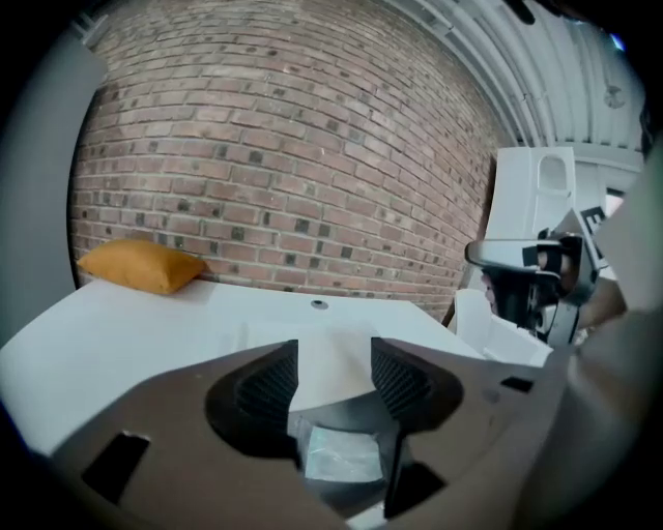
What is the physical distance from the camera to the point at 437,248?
29.60 inches

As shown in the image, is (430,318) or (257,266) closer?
(257,266)

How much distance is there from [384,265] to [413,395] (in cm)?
63.4

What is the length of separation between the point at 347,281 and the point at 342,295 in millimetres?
66

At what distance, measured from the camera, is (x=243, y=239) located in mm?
445

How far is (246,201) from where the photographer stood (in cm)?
41.2

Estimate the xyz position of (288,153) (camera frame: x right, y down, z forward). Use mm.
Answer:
(-138, -336, 406)

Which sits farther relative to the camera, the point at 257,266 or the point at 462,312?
the point at 462,312

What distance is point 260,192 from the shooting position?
41.8 cm

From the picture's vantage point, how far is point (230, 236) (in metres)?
0.427

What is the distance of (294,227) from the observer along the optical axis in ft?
1.594

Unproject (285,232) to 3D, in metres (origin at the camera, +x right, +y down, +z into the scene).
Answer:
(-0.155, -0.103, 0.481)

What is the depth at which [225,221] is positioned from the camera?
409mm

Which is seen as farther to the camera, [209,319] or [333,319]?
[333,319]

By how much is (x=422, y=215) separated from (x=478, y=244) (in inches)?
23.75

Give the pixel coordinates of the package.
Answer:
(337, 455)

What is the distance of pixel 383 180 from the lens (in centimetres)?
53.4

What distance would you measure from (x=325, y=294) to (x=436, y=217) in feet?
2.134
